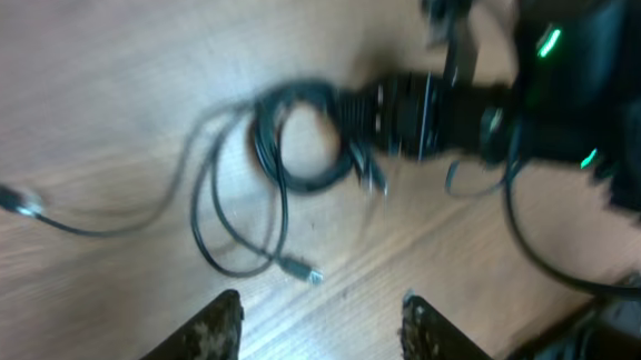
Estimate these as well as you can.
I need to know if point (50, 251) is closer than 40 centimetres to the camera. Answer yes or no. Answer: yes
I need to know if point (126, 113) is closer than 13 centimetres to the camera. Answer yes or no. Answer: no
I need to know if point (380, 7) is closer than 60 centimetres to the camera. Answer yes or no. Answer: yes
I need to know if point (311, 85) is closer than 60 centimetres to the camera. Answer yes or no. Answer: yes
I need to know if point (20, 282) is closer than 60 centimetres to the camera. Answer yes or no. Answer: yes
